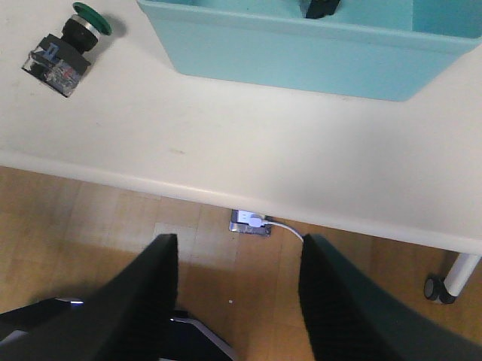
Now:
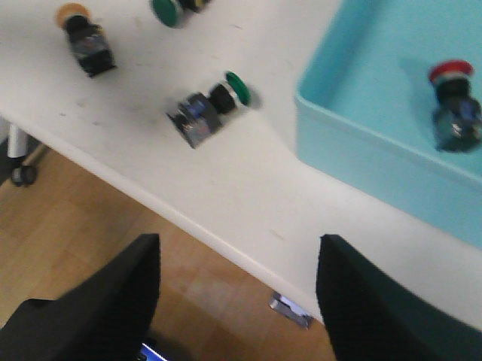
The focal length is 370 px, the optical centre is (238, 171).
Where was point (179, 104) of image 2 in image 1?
[31, 53]
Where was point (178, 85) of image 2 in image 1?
[28, 36]
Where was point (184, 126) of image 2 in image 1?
[47, 76]
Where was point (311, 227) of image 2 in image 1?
[208, 133]
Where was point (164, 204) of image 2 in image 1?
[59, 162]
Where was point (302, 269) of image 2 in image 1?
[214, 173]
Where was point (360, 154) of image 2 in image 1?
[225, 43]
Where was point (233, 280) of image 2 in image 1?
[190, 221]
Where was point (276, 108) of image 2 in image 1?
[139, 28]
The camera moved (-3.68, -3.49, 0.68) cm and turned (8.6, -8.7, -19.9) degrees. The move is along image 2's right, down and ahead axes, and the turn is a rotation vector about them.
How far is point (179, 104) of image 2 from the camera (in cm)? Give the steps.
In image 1: (31, 53)
Lens distortion: small
Without the rotation = (31, 53) rotated by (-8.6, 8.7, 19.9) degrees = (143, 69)
Disparity in x = 143 - 179 = -36 px
Pixels from centre = 143 - 238 = -95 px
Depth = (focal length × move right - pixels from centre × move ahead) / disparity = (370 × (-3.68) - (-95) × 0.68) / (-36) = (-1361.6 - (-64.6)) / (-36) = -1297 / (-36) = 36.0 cm
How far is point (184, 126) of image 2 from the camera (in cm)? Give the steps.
In image 1: (47, 76)
Lens distortion: small
Without the rotation = (47, 76) rotated by (-8.6, 8.7, 19.9) degrees = (148, 92)
Disparity in x = 148 - 184 = -36 px
Pixels from centre = 148 - 238 = -90 px
Depth = (focal length × move right - pixels from centre × move ahead) / disparity = (370 × (-3.68) - (-90) × 0.68) / (-36) = (-1361.6 - (-61.2)) / (-36) = -1300.4 / (-36) = 36.1 cm
